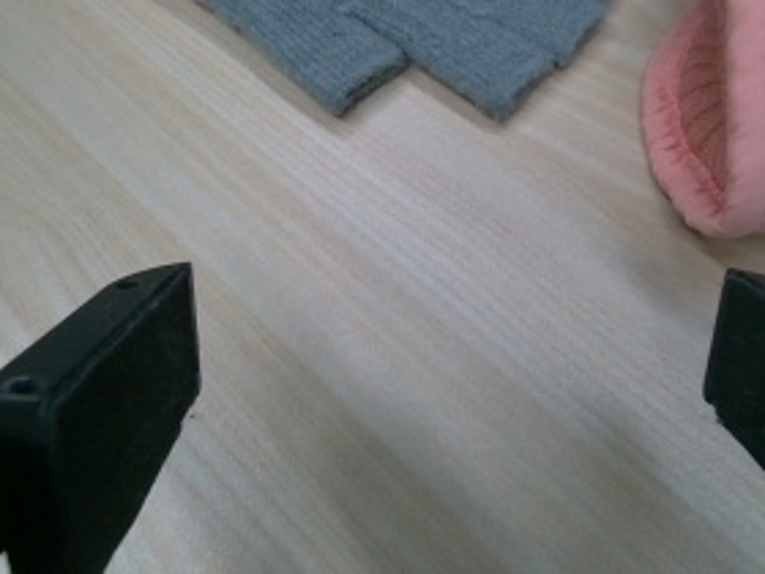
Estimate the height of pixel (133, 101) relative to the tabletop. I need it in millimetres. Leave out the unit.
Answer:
0
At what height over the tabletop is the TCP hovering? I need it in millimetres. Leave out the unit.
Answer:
22
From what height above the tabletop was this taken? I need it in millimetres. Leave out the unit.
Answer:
125
